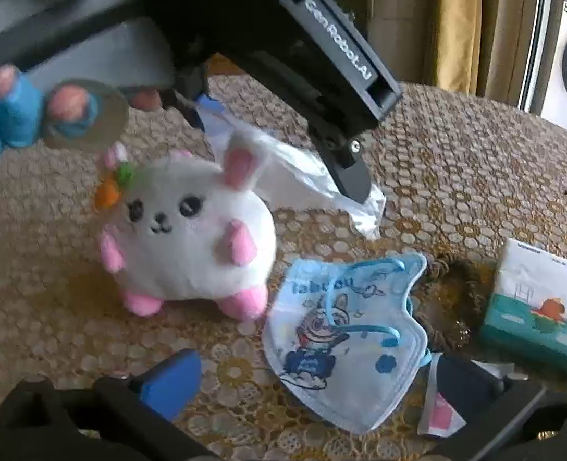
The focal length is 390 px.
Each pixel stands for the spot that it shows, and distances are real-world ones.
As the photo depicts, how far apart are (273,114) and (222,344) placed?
0.323 m

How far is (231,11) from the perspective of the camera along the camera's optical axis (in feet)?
0.369

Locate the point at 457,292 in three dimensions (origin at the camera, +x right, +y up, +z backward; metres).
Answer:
(0.111, -0.039, -0.230)

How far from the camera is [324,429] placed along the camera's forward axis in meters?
0.174

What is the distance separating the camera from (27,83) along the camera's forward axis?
99 millimetres

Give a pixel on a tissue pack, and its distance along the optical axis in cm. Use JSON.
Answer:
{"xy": [564, 320], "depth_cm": 17.8}

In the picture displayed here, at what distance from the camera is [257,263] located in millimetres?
202

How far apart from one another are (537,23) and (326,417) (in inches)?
61.37

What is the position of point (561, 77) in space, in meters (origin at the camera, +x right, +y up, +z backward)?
(1.170, 0.700, -1.266)

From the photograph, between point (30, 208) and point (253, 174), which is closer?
point (253, 174)

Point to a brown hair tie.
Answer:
[454, 305]

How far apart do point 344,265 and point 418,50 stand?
1.548m

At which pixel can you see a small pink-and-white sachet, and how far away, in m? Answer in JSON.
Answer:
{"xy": [439, 417], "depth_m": 0.164}

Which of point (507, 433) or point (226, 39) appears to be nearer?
point (507, 433)

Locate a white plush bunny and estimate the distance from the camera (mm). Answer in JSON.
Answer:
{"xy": [188, 242], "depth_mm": 196}

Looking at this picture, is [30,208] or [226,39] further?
[30,208]

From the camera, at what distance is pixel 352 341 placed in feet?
0.640

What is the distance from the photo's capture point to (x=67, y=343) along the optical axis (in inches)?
8.97

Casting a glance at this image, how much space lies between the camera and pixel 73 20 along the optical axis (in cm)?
10.2

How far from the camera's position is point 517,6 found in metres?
1.092

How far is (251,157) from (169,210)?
2.01 inches

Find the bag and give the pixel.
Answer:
(298, 169)
